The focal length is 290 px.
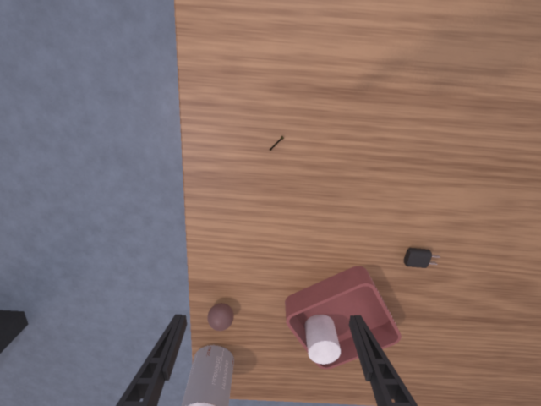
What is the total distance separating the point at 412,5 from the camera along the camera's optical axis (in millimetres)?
325

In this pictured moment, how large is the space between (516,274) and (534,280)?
0.035m

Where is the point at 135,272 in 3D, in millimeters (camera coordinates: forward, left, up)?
(1338, 614, -317)

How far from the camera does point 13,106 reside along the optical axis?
104.3 cm

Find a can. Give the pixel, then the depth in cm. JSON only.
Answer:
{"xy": [210, 377], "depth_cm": 47.8}

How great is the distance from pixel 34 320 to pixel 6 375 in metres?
0.489

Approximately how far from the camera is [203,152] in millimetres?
393

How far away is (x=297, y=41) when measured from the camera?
339 mm

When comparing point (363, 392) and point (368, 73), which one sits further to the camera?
point (363, 392)

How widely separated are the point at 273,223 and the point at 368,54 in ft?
0.821

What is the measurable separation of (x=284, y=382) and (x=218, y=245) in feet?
1.100

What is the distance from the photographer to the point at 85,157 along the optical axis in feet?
3.671

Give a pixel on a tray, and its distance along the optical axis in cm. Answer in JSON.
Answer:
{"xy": [342, 311], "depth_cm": 50.3}

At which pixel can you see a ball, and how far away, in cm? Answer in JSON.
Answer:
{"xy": [221, 316], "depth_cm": 46.3}

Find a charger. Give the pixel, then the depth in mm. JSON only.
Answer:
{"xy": [418, 258], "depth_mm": 441}

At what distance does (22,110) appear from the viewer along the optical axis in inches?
41.27

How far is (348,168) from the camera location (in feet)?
1.319

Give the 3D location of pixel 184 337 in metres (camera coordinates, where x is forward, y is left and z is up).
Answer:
(1.502, 0.438, -0.685)

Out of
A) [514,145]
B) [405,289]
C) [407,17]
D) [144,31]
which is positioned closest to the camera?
[407,17]

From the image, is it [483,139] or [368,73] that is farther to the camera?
[483,139]

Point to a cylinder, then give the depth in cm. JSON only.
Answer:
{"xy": [322, 339], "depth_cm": 45.7}

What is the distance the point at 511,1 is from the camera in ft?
1.062
